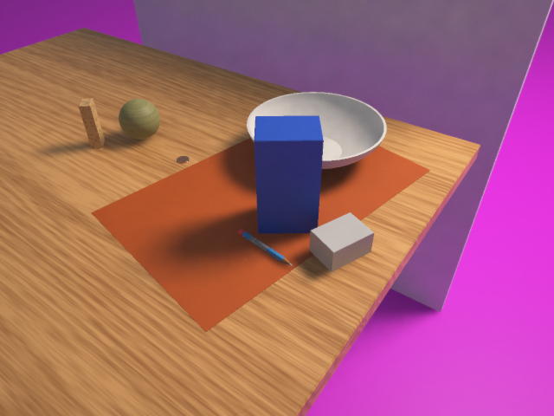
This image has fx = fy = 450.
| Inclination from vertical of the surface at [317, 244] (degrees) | 1 |
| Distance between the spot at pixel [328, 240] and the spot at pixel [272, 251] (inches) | 2.7 |
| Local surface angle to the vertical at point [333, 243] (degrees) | 90 |
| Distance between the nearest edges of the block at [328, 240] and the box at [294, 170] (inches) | 0.7 |
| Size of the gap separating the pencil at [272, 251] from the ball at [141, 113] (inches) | 10.4 |
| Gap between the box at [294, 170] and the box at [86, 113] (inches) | 11.6 |
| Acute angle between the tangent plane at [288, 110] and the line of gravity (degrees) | 47 |
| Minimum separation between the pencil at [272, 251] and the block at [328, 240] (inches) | 1.3 |
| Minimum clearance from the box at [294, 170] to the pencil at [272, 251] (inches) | 0.4 |
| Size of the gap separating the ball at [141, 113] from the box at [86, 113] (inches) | 1.2 |
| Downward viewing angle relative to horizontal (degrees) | 40 |
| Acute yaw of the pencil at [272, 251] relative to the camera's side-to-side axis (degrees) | 43 |
